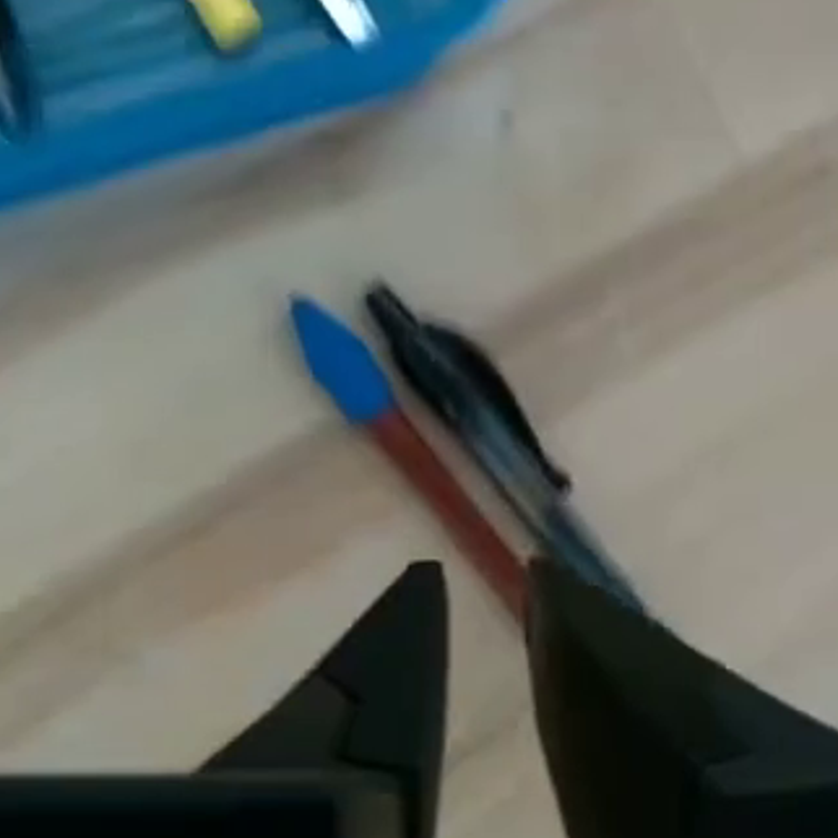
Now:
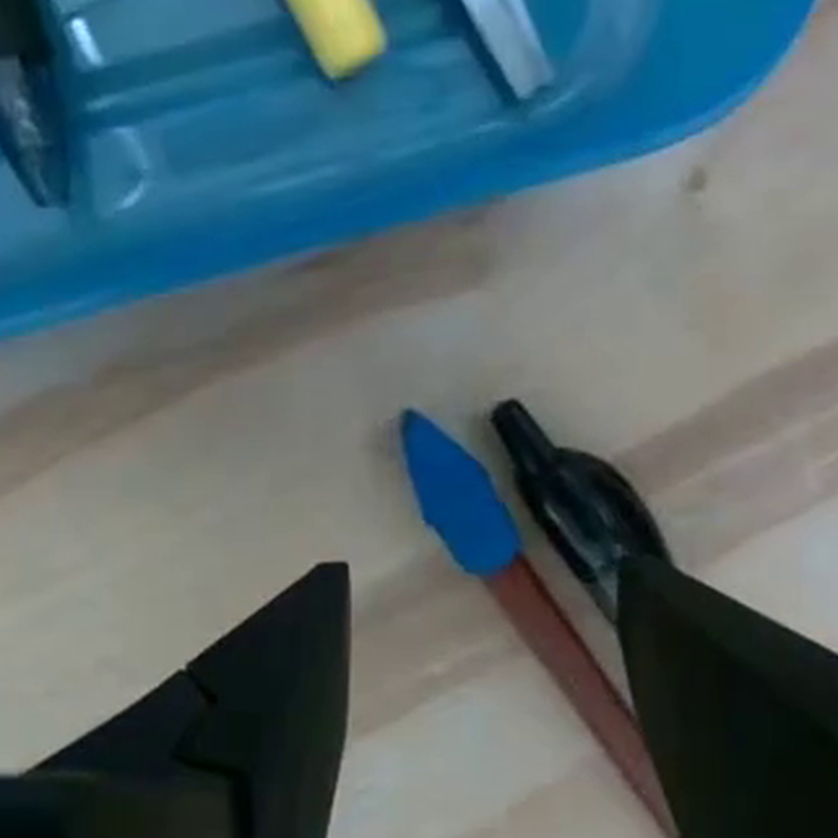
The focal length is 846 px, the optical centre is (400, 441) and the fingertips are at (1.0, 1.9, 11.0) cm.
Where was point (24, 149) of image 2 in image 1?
out of view
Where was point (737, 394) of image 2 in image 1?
[559, 280]
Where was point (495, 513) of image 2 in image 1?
[375, 376]
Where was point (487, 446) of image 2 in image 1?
[363, 323]
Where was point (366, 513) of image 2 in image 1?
[269, 389]
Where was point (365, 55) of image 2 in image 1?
[243, 26]
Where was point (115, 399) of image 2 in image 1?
[68, 301]
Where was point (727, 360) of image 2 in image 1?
[544, 252]
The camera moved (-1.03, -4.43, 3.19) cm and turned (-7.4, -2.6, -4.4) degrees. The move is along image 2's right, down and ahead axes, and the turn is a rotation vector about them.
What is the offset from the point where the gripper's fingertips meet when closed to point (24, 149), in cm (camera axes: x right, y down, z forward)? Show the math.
Same point in image 1: out of view, so can't triangulate
Depth by eye ~ 10.5 cm
Right of the camera = (x - centre x) * depth / focal length = (24 - 400) * 10.5 / 846 = -4.7 cm
Down from the camera = (y - centre y) * depth / focal length = (149 - 441) * 10.5 / 846 = -3.6 cm
From the fingertips = (right, down, depth) - fingertips = (-4.7, -3.6, 10.5) - (1.0, 1.9, 11.0) = (-5.7, -5.5, -0.5) cm
Between the fingers? no
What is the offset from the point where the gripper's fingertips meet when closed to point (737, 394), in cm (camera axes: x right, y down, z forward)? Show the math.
Same point in image 1: (559, 280)
Lens distortion: small
With the camera's turn undone = (559, 280) rotated by (7.4, 2.6, 4.4) degrees = (622, 176)
Disparity in y = 176 - 394 = -218 px
Pixels from centre = 176 - 441 = -265 px
Depth = (focal length * move down - pixels from centre * move ahead) / disparity = (846 * (-4.43) - (-265) * 3.19) / (-218) = (-3747.78 - (-845.35)) / (-218) = -2902.43 / (-218) = 13.3 cm
Right of the camera = (x - centre x) * depth / focal length = (737 - 400) * 13.3 / 846 = 5.3 cm
Down from the camera = (y - centre y) * depth / focal length = (394 - 441) * 13.3 / 846 = -0.7 cm
From the fingertips = (right, down, depth) - fingertips = (5.3, -0.7, 13.3) - (1.0, 1.9, 11.0) = (4.3, -2.6, 2.3) cm
Between the fingers? no
